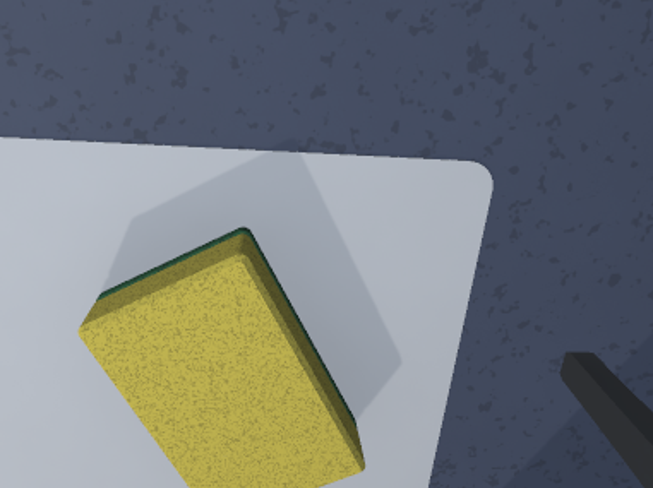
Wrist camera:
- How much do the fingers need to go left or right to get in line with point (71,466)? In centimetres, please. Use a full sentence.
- With respect to the gripper tips, the lateral displacement of point (71,466) is 8.3 centimetres to the left.
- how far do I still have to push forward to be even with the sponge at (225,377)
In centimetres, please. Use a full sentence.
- Along the tool axis, the sponge at (225,377) sits beyond the tool tip by 7.6 centimetres.
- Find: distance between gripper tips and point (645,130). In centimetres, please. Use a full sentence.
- Point (645,130) lies roughly 17.2 centimetres from the fingertips.
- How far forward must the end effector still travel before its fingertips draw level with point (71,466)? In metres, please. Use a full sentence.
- Along the tool axis, point (71,466) sits beyond the tool tip by 0.101 metres.
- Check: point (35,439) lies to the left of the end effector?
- yep
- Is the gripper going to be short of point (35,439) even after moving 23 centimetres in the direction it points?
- nope
